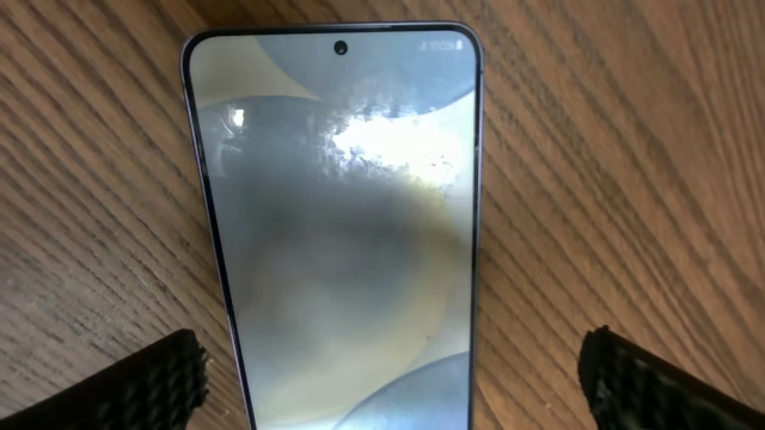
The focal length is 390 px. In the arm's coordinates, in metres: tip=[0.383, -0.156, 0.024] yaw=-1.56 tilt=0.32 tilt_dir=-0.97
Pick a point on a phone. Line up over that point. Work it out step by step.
Phone: pixel (336, 112)
Where the gripper would land: (354, 295)
Offset right in the picture ≈ -0.005 m
Offset up in the picture ≈ 0.056 m
Picture right, in the arm's axes = (cos(yaw), sin(yaw)) = (cos(-1.56), sin(-1.56)) = (0.011, -1.000)
Picture up, in the arm's axes = (-sin(yaw), cos(yaw)) = (1.000, 0.011)
Move = offset right × picture right + offset up × picture up = -0.005 × (0.011, -1.000) + 0.056 × (1.000, 0.011) = (0.056, 0.006) m
Goal = tip + move = (0.383, -0.156) + (0.056, 0.006) = (0.439, -0.150) m
Distance to move = √(0.056² + 0.006²) = 0.056 m
Already lined up (within 0.02 m)? 0.056 ≥ 0.02, so no
